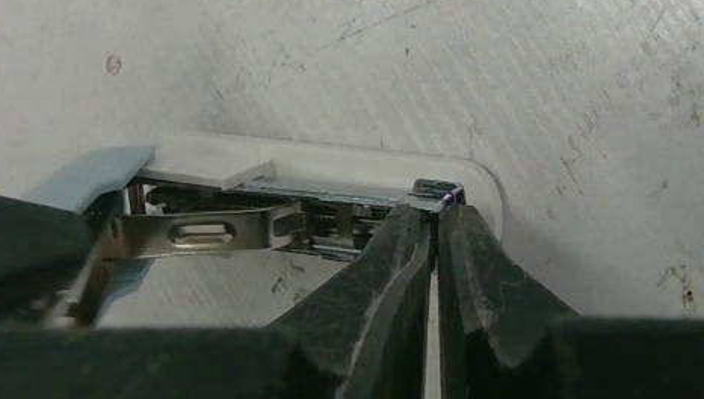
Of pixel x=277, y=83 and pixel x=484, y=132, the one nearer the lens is pixel x=484, y=132.
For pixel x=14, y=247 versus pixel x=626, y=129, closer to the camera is pixel x=14, y=247.
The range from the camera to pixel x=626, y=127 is 5 inches.
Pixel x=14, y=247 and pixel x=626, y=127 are 5 inches apart.
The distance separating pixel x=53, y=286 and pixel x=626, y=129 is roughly 4 inches.
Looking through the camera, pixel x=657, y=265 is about 5 inches away.
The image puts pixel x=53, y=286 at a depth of 5 inches.
